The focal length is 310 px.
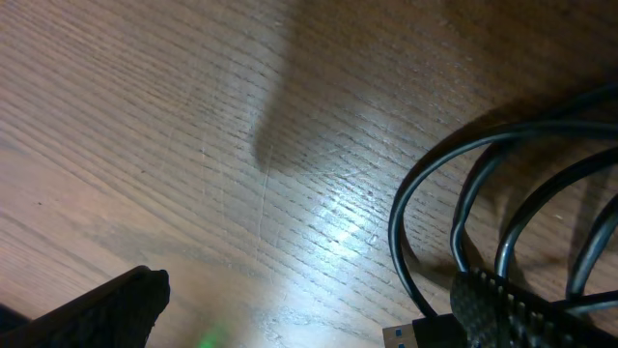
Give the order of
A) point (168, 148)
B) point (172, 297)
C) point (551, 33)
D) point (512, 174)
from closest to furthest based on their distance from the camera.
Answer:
point (551, 33) < point (512, 174) < point (168, 148) < point (172, 297)

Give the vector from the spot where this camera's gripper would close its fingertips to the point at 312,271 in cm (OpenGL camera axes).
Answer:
(0.1, -1.2, -5.4)

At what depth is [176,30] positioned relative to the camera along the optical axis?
109 millimetres

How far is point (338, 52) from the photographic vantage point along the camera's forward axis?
98 mm

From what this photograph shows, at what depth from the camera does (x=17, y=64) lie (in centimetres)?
13.6

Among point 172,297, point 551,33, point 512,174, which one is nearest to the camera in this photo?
point 551,33

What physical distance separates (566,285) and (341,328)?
101mm

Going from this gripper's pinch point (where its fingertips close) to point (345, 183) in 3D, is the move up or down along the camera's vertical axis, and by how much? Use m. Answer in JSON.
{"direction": "up", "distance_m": 0.030}

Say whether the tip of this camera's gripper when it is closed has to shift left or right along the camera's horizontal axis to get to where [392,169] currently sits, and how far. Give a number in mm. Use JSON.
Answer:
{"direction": "right", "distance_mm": 30}

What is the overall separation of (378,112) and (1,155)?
8.04 inches

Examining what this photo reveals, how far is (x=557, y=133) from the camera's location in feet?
0.29

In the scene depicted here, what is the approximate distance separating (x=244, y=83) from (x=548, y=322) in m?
0.11

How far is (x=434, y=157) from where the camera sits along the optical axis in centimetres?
10.6

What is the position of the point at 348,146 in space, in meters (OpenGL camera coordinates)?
(0.013, 0.010, -0.113)

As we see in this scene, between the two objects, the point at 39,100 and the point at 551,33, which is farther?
the point at 39,100

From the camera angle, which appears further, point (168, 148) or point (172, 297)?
point (172, 297)

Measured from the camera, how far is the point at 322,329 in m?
0.17

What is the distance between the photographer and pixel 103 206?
168 millimetres

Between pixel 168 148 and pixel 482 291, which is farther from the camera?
pixel 168 148

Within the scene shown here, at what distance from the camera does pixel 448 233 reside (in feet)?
0.39

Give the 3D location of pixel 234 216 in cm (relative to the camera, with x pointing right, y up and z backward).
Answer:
(-3.6, -1.9, -14.5)

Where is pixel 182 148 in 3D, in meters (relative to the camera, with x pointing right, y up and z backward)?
(-0.055, 0.011, -0.134)

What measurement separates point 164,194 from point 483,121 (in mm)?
138

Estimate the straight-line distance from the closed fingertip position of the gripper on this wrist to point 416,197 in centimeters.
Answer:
5.1

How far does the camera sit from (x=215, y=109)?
12.0cm

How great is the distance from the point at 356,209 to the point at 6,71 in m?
0.17
